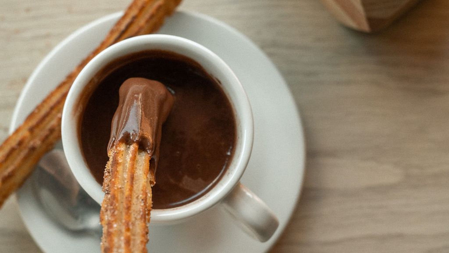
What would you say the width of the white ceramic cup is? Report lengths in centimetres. 8.3 cm
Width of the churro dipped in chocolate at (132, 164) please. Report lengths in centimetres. 1.9 cm
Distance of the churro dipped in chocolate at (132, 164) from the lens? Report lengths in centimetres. 25.9 cm
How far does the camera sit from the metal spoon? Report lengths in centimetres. 32.6 cm
